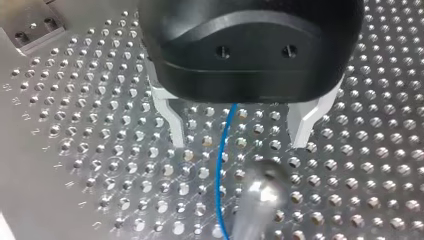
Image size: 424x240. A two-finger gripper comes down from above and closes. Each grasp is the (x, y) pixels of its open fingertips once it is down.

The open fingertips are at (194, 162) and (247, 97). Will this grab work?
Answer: Yes

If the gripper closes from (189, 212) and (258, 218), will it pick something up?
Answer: No

